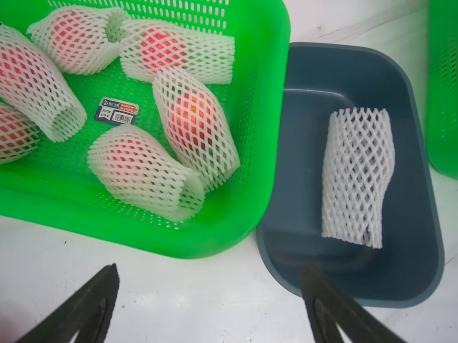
Q: lateral offset of the blue bin at (309, 74) from the end effector's fingertips. Give it in centimetres.
Maybe 12.7 centimetres to the right.

gripper pushed 9.3 centimetres where it points... still short of the blue bin at (309, 74)?
Yes.

Seen from my wrist camera, is the blue bin at (309, 74) above or below my line, and how far (centimetres)?
Approximately 7.6 centimetres up.

